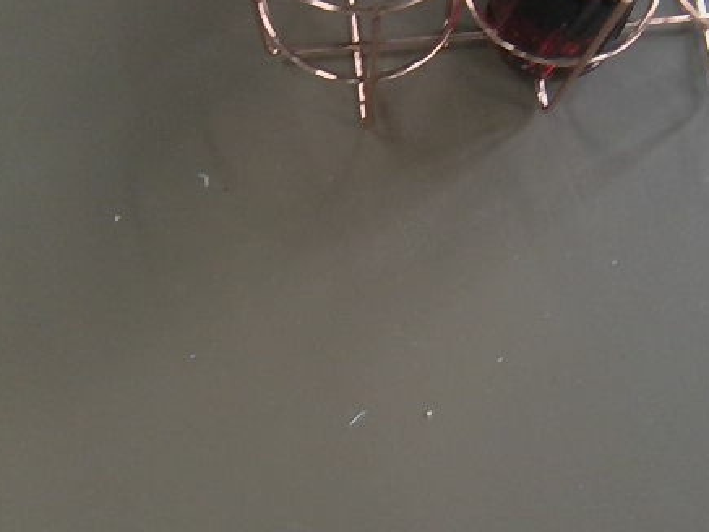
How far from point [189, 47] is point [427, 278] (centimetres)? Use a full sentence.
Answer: The straight-line distance between point [427, 278] and point [189, 47] is 16.8 cm.
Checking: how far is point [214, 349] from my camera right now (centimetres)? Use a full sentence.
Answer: The camera sees point [214, 349] at a depth of 35.6 cm.
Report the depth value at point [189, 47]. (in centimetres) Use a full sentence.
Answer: The image puts point [189, 47] at a depth of 38.6 cm.
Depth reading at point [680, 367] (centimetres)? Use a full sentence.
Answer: Judging by eye, point [680, 367] is 36.1 cm from the camera.
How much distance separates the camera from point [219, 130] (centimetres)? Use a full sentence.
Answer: Point [219, 130] has a depth from the camera of 37.7 cm.
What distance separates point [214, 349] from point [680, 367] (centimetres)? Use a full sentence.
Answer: Taking depth into account, point [214, 349] and point [680, 367] are 22.2 cm apart.
